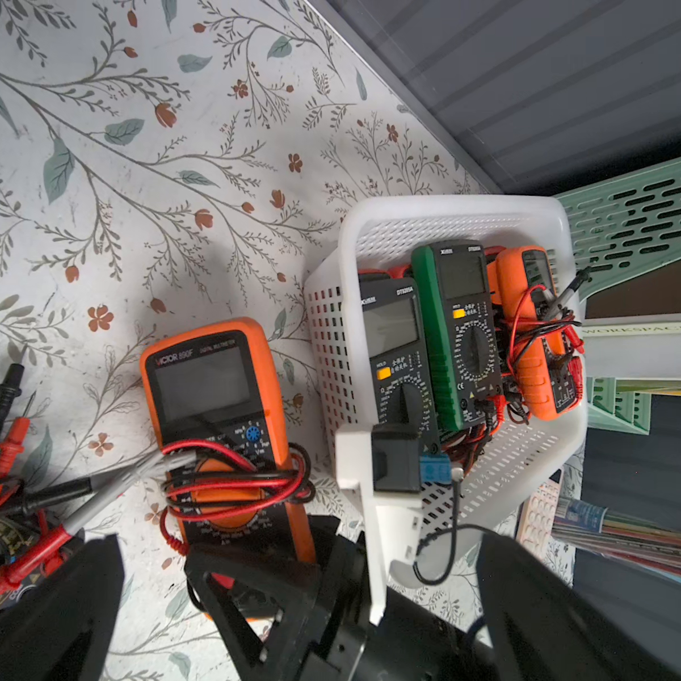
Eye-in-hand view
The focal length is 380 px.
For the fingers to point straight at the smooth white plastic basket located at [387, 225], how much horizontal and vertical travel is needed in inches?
Right by 2.7 in; up by 1.3 in.
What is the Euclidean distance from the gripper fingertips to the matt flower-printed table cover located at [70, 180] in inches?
Approx. 10.2 in.
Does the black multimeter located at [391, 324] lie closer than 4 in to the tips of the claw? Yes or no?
No.
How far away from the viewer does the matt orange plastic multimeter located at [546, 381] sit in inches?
Approx. 15.3 in.
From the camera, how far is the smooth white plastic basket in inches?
Approx. 10.9 in.
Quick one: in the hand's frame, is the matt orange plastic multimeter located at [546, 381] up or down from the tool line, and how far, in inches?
Down by 4.8 in.
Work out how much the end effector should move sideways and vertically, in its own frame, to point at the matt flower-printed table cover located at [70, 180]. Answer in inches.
Left by 5.8 in; up by 2.5 in.
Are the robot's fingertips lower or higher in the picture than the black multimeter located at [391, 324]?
Lower.
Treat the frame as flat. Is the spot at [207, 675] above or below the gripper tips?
Below.
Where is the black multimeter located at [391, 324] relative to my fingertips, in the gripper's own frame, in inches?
Right by 3.2 in; down by 1.8 in; forward by 9.0 in.
